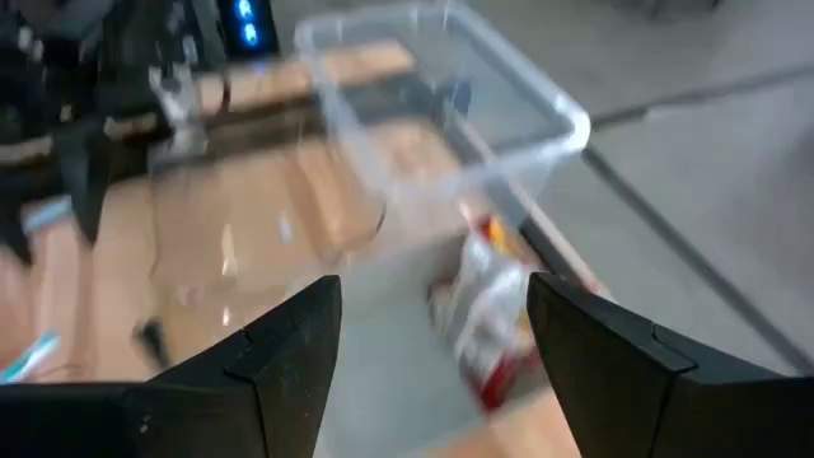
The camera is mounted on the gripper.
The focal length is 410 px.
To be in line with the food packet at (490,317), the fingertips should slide 0.047 metres right.
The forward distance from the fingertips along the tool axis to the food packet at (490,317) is 0.147 metres.
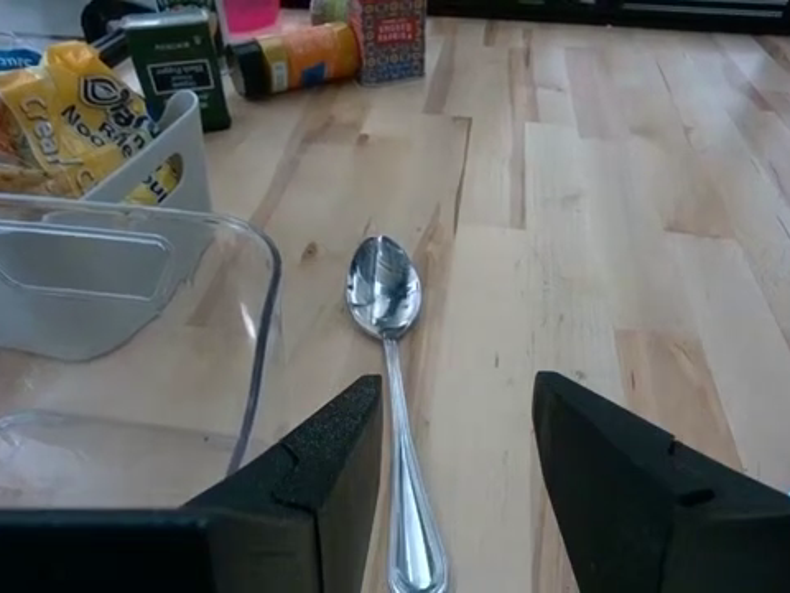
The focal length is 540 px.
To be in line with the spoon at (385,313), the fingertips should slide 0.023 metres left.
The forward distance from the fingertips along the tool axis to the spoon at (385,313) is 0.149 metres.
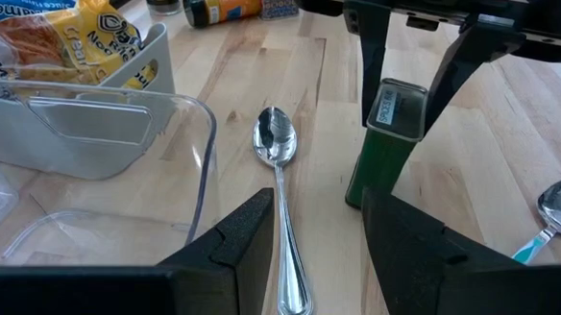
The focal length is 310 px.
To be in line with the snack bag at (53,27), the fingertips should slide 0.176 metres left.
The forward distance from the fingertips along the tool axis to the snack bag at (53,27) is 0.132 metres.
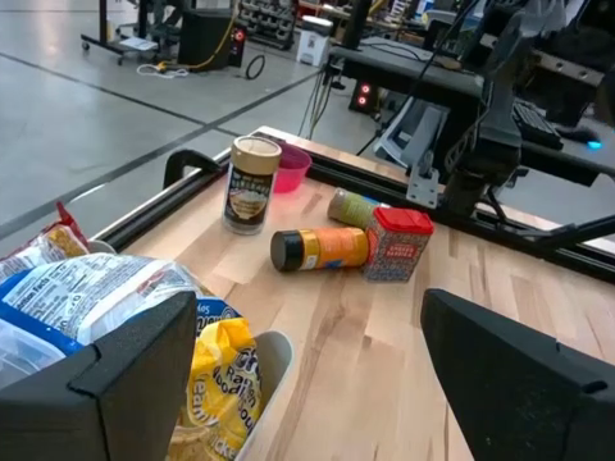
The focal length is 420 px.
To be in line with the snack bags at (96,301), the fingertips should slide 0.113 metres left.
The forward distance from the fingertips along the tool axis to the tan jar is 0.384 metres.
